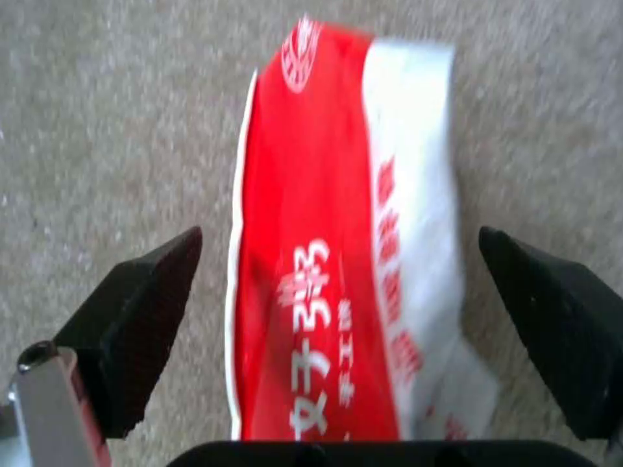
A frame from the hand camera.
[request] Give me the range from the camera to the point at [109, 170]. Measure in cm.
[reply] The depth is 17.6 cm.
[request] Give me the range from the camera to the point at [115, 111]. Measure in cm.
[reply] The depth is 18.5 cm.
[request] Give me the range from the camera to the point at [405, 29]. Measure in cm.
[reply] The depth is 17.7 cm.
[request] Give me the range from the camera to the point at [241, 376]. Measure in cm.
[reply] The depth is 14.1 cm.
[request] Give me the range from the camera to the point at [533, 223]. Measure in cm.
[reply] The depth is 14.3 cm.
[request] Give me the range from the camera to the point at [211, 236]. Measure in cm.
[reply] The depth is 16.0 cm.
